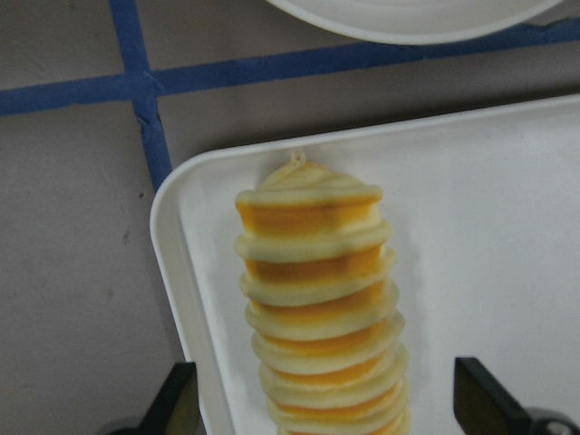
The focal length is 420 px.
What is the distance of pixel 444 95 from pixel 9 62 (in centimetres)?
17.7

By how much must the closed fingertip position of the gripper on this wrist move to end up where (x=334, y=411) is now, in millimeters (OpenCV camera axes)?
(6, 24, 16)

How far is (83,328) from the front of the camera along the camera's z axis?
207mm

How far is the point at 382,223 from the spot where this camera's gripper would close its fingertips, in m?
0.061

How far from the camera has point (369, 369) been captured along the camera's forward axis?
6.80 inches

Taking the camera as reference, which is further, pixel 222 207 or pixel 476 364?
pixel 222 207

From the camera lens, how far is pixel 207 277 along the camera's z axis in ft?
0.651

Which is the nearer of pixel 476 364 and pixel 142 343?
pixel 476 364

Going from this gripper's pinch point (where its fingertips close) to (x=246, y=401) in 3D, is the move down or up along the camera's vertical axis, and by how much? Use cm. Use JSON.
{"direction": "down", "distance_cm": 4.0}

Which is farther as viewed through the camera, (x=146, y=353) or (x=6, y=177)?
(x=146, y=353)

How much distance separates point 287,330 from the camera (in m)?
0.163

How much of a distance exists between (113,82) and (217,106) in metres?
0.042

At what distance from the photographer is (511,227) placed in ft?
0.643

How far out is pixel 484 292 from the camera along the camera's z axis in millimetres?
207

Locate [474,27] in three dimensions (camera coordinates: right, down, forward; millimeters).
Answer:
(62, -64, 142)

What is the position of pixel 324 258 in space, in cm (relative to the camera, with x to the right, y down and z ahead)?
(1.2, 1.5, 15.2)

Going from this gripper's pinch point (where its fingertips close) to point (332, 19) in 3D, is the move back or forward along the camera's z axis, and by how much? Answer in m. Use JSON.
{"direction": "back", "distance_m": 0.019}

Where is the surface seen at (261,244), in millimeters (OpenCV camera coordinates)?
(-11, 10, 158)

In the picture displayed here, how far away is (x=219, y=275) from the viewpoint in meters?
0.199

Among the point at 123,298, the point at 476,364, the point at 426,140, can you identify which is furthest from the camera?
the point at 123,298

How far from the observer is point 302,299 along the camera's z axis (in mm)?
156

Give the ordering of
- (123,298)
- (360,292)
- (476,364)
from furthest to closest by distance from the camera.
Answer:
(123,298) → (360,292) → (476,364)

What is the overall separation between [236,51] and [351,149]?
2.42 inches

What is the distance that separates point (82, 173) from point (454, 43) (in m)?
0.165

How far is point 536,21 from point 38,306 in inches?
9.99

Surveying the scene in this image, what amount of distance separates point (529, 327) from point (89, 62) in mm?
238

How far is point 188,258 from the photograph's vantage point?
0.636ft
